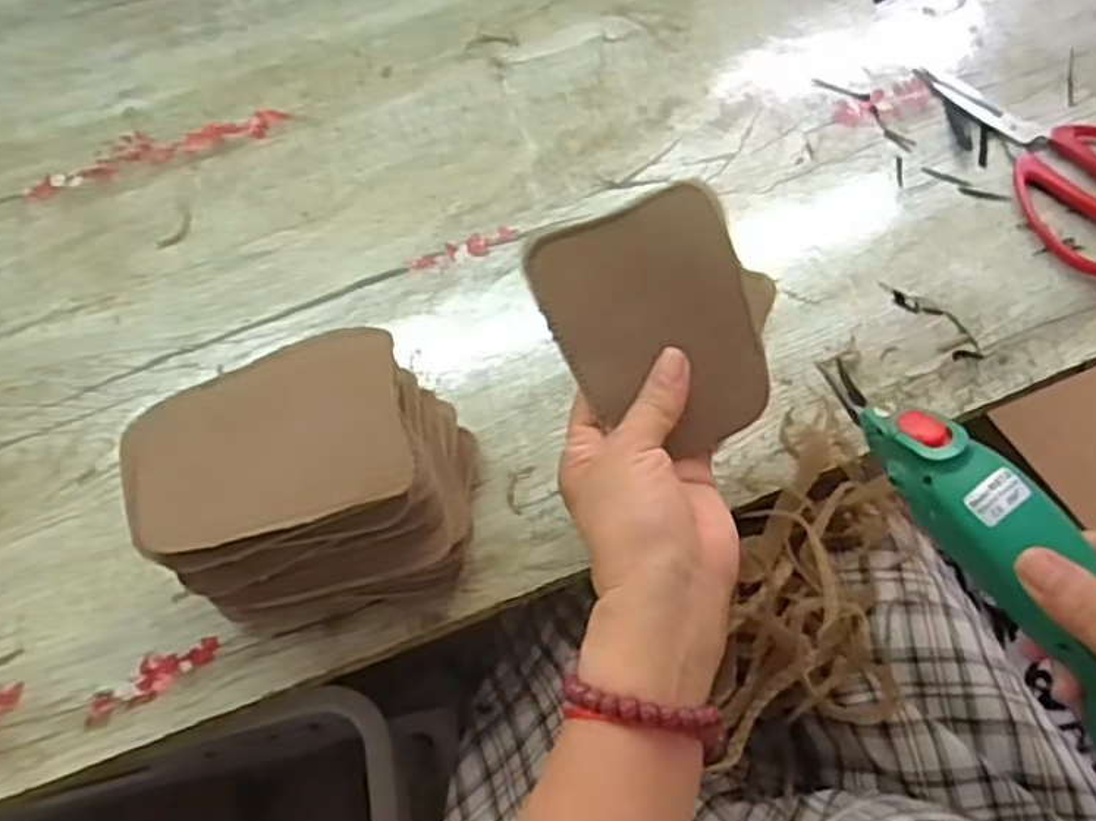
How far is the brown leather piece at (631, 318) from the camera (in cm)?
39.9
